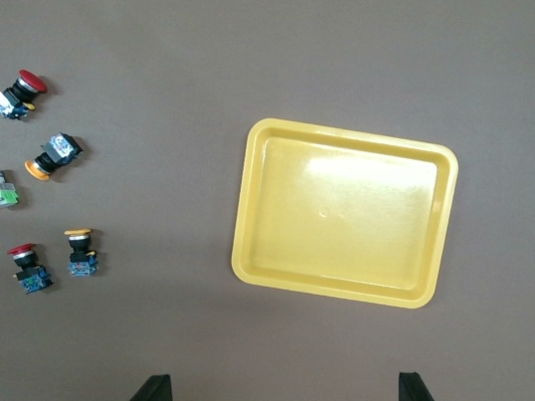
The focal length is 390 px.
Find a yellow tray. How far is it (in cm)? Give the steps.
Pixel: (345, 209)
Opposite edges: (239, 197), (446, 230)
Size in the image = sqrt((446 - 239)^2 + (230 - 197)^2) = 210 px
Physical size ≈ 33.3 cm
Depth = focal length * physical size / size in the image = 390 * 33.3 / 210 = 61.8 cm
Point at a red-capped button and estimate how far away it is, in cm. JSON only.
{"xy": [32, 80], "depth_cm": 59.5}
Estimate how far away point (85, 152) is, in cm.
63.4
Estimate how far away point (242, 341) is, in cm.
66.4
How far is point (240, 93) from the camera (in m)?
0.617
